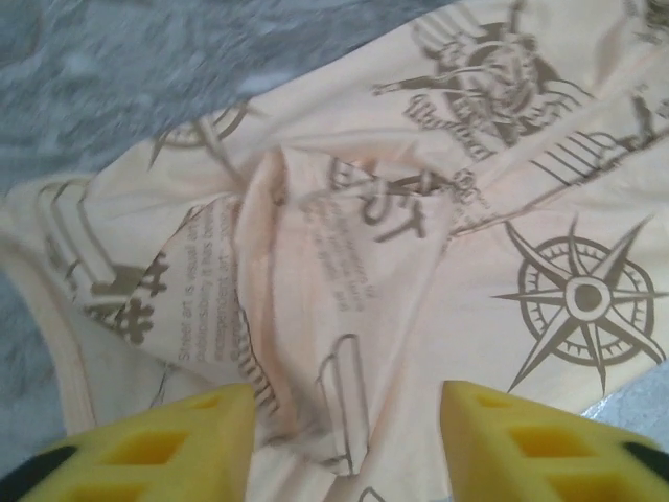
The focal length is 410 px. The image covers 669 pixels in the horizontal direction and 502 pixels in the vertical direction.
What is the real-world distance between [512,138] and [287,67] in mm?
139

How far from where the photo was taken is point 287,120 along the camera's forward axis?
0.741ft

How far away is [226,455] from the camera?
74mm

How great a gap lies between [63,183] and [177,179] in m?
0.060

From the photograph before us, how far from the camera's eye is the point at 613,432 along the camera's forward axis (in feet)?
0.216

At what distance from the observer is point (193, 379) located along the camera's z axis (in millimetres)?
201

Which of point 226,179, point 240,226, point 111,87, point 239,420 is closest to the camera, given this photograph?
point 239,420

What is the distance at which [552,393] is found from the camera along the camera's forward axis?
0.673 feet

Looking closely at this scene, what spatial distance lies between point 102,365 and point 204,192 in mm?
99

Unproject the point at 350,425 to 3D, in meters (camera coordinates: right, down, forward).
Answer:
(0.005, 0.080, 0.190)

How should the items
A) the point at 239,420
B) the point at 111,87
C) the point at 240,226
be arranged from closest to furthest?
the point at 239,420, the point at 240,226, the point at 111,87

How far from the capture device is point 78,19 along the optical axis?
250mm

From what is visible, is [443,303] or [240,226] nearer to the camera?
[240,226]

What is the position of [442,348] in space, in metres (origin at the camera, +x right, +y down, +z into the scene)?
(0.053, 0.049, 0.209)

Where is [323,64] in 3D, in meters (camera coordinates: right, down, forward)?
(-0.010, -0.115, 0.250)

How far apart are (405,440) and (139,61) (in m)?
0.261

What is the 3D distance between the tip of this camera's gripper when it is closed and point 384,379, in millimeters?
105

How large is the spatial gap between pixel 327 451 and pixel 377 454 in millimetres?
24

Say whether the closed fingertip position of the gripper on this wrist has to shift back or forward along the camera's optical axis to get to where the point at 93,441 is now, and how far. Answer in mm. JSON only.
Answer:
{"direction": "back", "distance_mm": 27}

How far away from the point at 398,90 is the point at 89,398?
0.230 metres

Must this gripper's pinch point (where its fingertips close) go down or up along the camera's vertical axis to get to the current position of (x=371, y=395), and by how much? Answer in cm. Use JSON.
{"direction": "down", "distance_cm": 3.2}

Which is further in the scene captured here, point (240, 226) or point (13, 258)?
point (13, 258)

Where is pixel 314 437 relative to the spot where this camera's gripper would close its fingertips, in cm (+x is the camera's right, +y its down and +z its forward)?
(-1.4, 5.4, 10.3)

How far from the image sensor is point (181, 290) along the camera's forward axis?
17.6cm

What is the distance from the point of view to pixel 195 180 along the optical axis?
0.698 feet

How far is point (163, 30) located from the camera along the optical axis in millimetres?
250

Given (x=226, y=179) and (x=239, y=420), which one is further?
(x=226, y=179)
